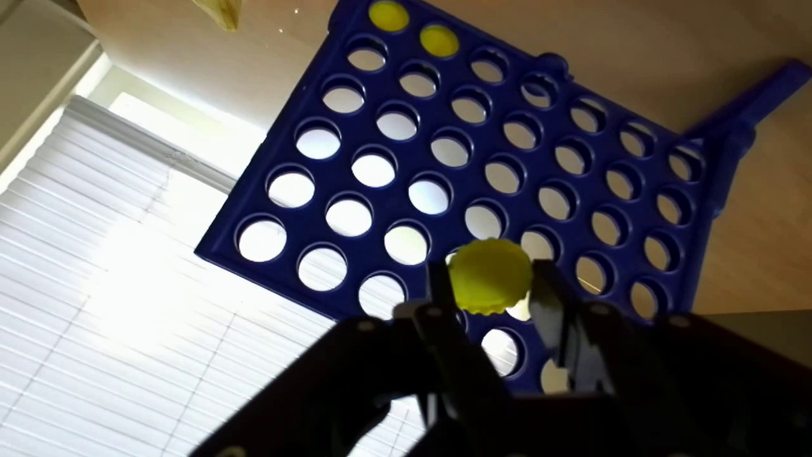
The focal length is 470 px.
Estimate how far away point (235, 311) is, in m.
0.75
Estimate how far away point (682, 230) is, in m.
0.28
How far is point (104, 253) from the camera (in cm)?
71.1
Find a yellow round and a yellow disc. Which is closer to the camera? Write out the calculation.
Yellow round: pixel (438, 39), depth ≈ 28.9 cm
Yellow disc: pixel (489, 267), depth ≈ 16.1 cm
Depths: 16.1 < 28.9
Answer: yellow disc
